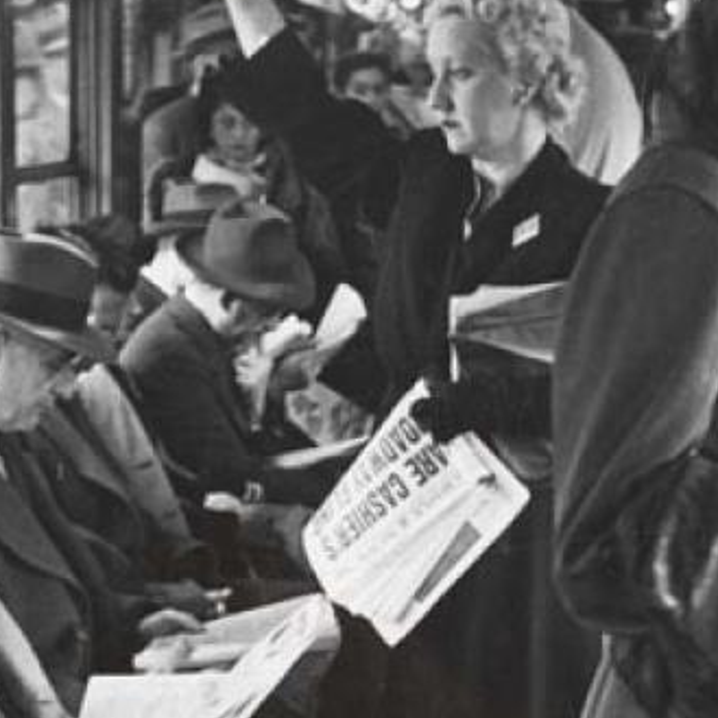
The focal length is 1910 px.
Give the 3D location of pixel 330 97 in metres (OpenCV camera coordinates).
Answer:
(-0.05, -0.42, 3.12)

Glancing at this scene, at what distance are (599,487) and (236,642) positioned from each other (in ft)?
5.98

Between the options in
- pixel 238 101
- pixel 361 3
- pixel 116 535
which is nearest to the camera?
pixel 238 101

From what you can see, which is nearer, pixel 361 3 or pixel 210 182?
pixel 210 182

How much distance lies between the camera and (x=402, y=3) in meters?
19.3

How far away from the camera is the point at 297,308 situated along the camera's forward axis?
196 inches

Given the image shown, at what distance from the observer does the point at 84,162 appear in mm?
7136

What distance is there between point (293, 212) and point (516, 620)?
139 inches

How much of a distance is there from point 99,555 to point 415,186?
1.27 m

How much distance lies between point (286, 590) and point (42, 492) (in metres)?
0.83

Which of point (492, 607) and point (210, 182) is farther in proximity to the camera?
point (210, 182)

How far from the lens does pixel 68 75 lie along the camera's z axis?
279 inches

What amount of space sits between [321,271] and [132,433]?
5.08ft

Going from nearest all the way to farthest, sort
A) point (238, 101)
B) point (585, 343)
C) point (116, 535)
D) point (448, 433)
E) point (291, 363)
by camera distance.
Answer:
1. point (585, 343)
2. point (448, 433)
3. point (238, 101)
4. point (116, 535)
5. point (291, 363)

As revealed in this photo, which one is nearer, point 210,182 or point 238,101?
point 238,101

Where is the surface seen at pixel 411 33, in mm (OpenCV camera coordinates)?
(493, -3043, 18075)

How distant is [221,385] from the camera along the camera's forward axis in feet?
15.5

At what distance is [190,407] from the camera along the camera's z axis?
456 centimetres

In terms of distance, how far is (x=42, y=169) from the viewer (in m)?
6.55

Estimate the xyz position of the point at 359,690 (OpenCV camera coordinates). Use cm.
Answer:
(0, 59, 335)

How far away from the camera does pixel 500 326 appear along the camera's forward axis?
2553 millimetres

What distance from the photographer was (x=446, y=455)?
250 cm

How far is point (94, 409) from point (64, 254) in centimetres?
77
